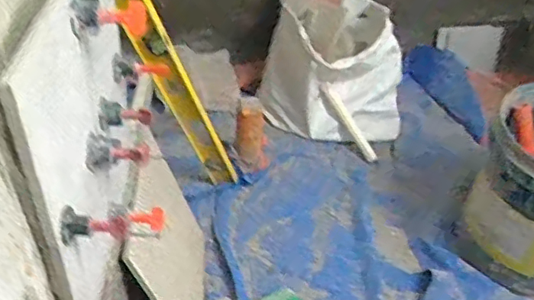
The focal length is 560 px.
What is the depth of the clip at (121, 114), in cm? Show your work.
Endpoints: (98, 117), (151, 112)
Real span ≈ 5.2 cm
Span in the image = √((151 - 98)² + (117 - 112)²) = 53 px
Distance = focal length × real span / span in the image = 560 × 5.2 / 53 = 54.9 cm
